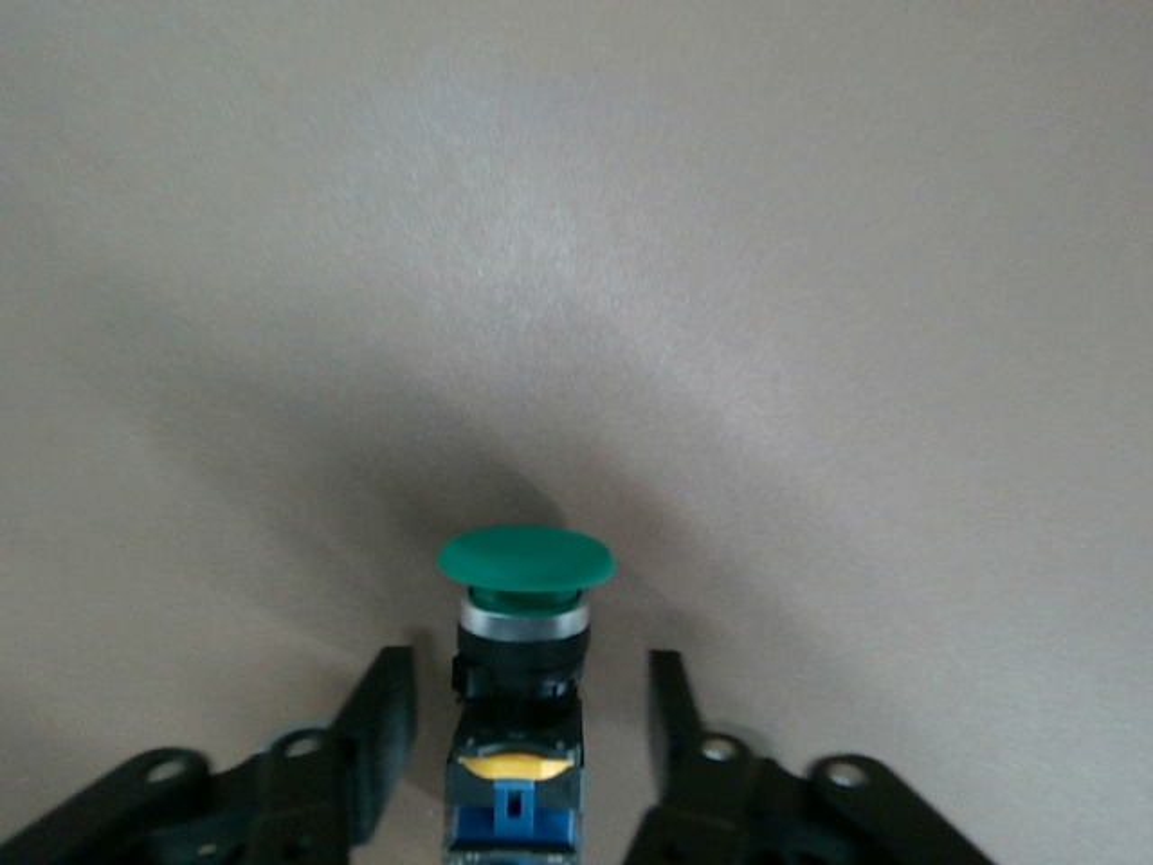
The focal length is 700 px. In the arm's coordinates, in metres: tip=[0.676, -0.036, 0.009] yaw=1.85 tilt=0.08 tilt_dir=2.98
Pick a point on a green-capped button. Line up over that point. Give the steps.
Green-capped button: pixel (525, 629)
Going straight down, the gripper lands at: (535, 689)
Gap right in the image ≈ -0.002 m
Gap up in the image ≈ 0.019 m
Image right, in the arm's axes = (cos(yaw), sin(yaw)) = (cos(1.85), sin(1.85)) = (-0.276, 0.961)
Image up, in the arm's axes = (-sin(yaw), cos(yaw)) = (-0.961, -0.276)
Move = gap right · image right + gap up · image up = -0.002 · (-0.276, 0.961) + 0.019 · (-0.961, -0.276) = (-0.018, -0.007) m
Target = tip + move = (0.676, -0.036) + (-0.018, -0.007) = (0.658, -0.043) m
Distance to move = √((-0.018)² + (-0.007)²) = 0.019 m
Lined up before moving (within 0.02 m)? 0.019 < 0.02, so yes
